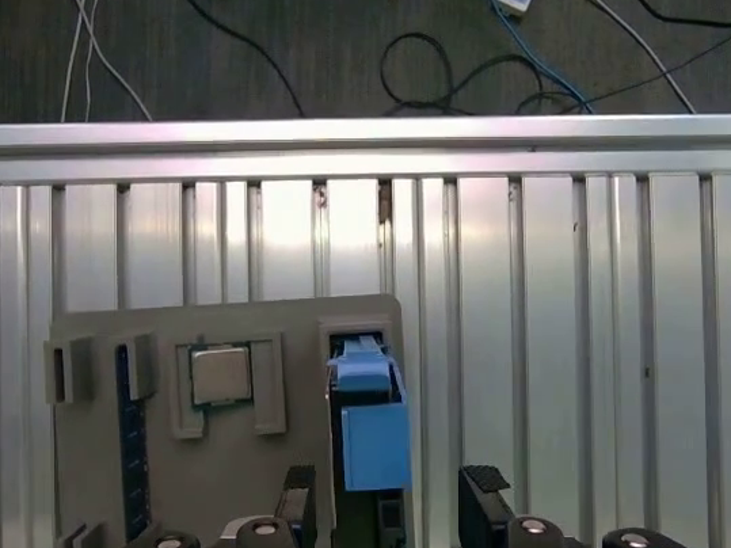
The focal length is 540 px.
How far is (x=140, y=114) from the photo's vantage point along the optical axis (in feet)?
3.840

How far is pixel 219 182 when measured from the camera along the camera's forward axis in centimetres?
32.9

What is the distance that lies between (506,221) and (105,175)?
248mm

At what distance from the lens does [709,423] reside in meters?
0.335

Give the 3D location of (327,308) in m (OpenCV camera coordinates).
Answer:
(-0.023, 0.021, 0.319)

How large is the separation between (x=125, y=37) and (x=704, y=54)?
4.253 ft

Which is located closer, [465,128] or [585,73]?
[465,128]

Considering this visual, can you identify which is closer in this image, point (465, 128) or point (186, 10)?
point (465, 128)

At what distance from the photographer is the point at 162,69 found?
1.175 metres

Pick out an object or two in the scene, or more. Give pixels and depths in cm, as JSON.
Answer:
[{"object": "small square chip", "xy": [220, 373], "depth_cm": 30.6}]

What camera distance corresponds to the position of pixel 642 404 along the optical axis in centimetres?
33.3

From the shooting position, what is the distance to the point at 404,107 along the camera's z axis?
1.188m

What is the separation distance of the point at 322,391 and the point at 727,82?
1336mm

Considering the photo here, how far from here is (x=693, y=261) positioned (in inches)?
13.26

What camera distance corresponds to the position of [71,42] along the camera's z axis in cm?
117.3

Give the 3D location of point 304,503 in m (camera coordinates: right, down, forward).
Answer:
(-0.015, 0.056, 0.130)

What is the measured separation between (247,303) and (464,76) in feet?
3.367
